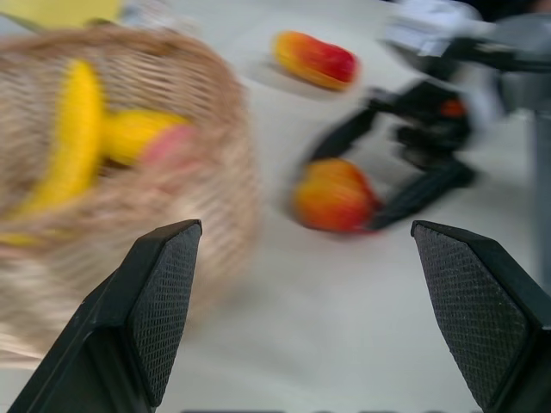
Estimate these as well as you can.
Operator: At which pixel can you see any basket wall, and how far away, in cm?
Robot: <199, 172>, 14.4 centimetres
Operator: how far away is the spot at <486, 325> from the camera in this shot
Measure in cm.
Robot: The scene depth at the spot at <486, 325> is 6.9 centimetres.
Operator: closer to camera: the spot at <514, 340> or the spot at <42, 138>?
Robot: Checking the spot at <514, 340> against the spot at <42, 138>, the one with less depth is the spot at <514, 340>.
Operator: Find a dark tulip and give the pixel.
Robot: I can't answer that: there isn't a dark tulip in the photo.
